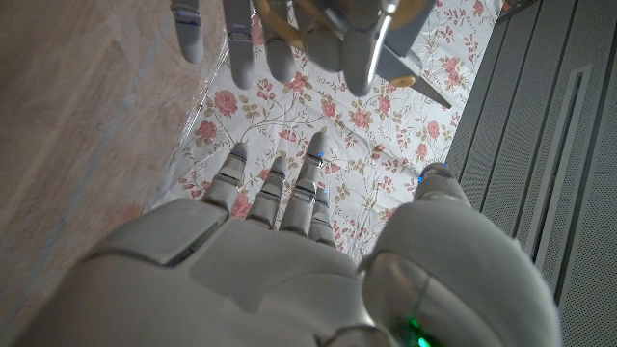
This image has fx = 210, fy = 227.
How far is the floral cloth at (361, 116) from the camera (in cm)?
73.2
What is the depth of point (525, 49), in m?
1.50
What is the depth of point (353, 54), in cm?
9.5
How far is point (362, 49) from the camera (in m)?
0.09
